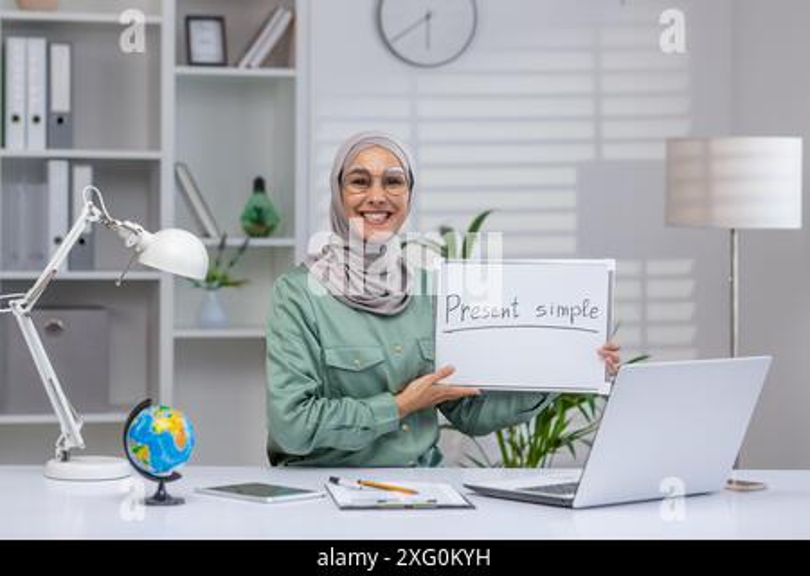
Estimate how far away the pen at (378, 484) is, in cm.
220.5
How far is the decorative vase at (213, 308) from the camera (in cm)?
409.4
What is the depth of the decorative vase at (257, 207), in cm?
410.9
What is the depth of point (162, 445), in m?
2.061
